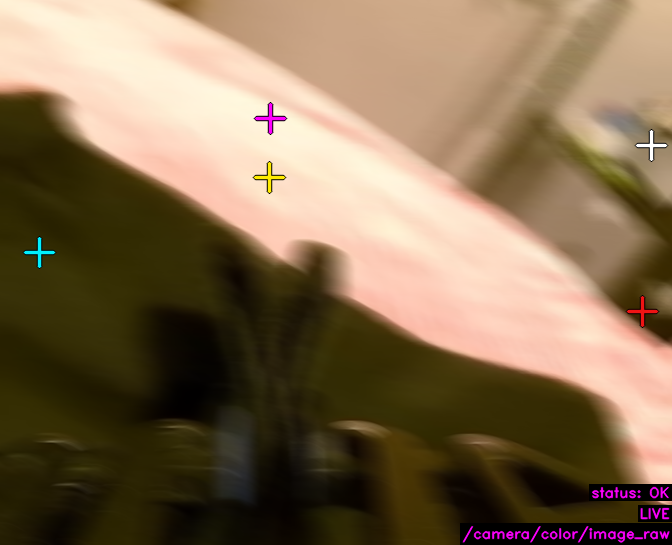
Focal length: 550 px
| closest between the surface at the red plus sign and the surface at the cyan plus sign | The surface at the cyan plus sign. |
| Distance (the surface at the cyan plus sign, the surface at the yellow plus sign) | 0.6 feet. |
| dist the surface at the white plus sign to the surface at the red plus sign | 1.9 feet. |
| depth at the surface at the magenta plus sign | 1.4 feet. |
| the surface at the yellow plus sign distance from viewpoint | 1.2 feet. |
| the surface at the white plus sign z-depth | 5.4 feet. |
